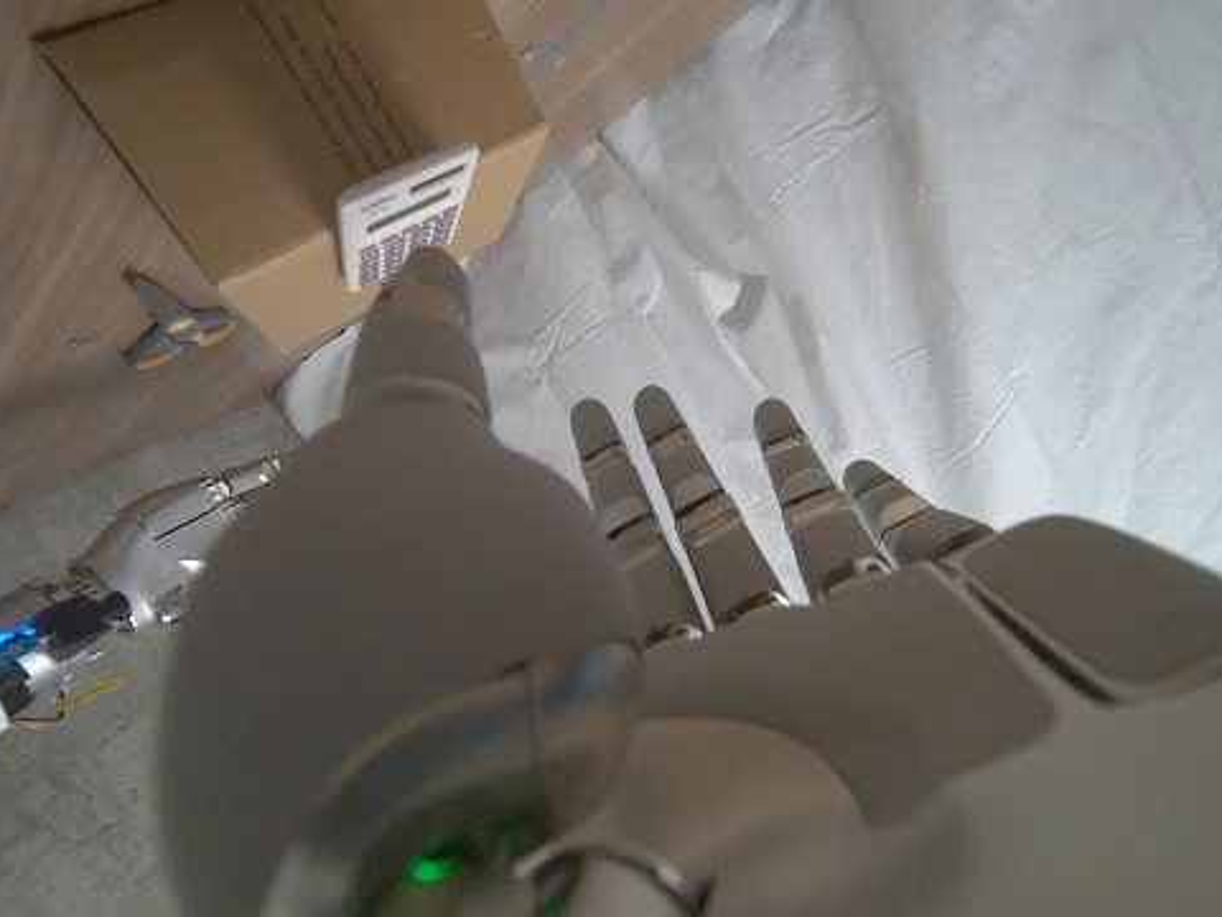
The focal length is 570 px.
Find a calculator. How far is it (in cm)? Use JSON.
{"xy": [406, 217], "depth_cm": 23.3}
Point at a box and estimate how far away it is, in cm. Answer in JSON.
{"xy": [288, 115], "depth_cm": 21.6}
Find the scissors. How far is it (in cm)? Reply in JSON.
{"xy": [176, 324], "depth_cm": 42.7}
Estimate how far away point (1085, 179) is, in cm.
57.2
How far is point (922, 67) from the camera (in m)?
0.572
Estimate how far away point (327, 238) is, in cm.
22.5
